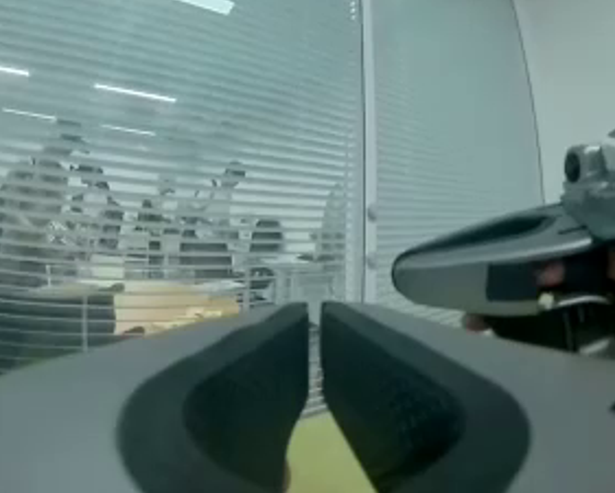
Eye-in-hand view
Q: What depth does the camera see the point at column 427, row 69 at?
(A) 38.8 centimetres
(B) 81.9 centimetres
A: B
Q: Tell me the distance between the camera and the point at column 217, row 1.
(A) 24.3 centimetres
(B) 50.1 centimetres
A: B
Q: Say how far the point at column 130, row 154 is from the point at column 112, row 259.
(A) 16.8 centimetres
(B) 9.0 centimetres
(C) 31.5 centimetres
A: A
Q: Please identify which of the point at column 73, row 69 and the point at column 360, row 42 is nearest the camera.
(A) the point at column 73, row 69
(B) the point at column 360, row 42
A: A
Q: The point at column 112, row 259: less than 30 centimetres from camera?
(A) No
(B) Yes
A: A
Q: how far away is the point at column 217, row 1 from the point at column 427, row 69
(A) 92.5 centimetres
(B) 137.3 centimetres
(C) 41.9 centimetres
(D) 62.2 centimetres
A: D
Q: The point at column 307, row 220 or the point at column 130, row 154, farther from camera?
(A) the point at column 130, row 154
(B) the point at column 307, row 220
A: B
